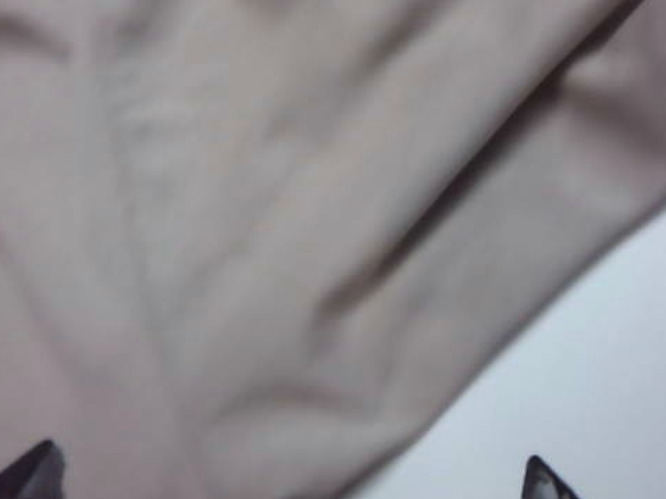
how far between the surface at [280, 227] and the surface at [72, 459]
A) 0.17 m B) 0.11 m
B)

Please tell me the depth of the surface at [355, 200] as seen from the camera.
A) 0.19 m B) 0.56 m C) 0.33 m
A)

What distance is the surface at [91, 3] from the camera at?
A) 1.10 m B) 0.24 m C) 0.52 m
B)

